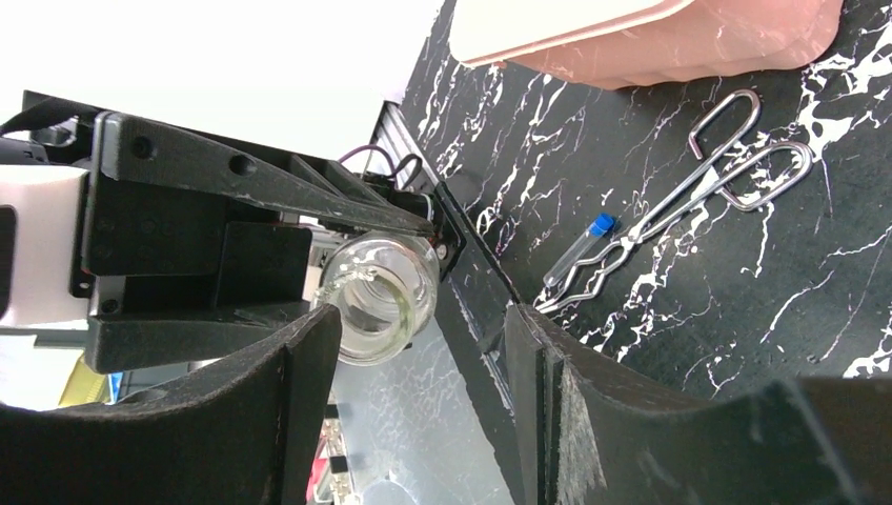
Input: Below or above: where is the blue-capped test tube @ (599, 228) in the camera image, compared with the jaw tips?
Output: above
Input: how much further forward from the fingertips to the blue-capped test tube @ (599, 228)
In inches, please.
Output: 6.6 in
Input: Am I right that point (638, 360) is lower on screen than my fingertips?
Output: yes
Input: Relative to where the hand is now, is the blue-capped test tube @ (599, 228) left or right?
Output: right
